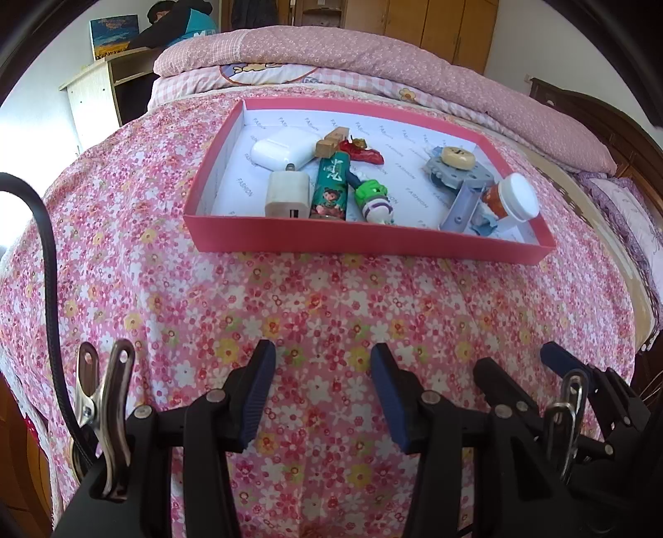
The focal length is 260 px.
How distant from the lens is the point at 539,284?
164mm

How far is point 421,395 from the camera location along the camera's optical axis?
75 millimetres

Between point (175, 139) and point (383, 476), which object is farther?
point (175, 139)

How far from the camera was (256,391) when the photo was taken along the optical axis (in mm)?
85

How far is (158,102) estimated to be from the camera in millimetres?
505

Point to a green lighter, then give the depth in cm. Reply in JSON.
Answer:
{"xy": [331, 186], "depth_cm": 16.3}

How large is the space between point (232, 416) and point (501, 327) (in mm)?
168

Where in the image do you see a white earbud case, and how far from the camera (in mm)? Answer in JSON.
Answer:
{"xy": [281, 149], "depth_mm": 163}

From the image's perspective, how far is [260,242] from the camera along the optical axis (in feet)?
0.446

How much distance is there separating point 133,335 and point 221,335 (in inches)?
2.10

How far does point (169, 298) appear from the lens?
12.6 centimetres

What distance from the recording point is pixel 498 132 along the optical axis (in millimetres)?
583

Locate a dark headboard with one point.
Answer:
(601, 119)

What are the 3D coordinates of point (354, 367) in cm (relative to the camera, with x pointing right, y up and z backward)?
(1.7, -4.2, -12.2)

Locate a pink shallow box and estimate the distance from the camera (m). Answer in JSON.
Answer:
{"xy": [364, 243], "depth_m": 0.140}

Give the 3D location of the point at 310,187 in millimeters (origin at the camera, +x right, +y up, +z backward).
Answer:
(-7, 69, -175)

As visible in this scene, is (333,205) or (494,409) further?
(333,205)

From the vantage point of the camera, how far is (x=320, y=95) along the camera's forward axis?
1.134 feet

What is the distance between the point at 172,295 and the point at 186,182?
10.0 cm

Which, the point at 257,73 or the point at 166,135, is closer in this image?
the point at 166,135

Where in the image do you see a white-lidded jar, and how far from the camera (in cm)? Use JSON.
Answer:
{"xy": [514, 198], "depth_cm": 14.6}

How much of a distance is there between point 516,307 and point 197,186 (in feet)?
0.767

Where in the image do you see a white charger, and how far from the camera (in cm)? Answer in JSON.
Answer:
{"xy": [288, 195], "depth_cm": 13.6}
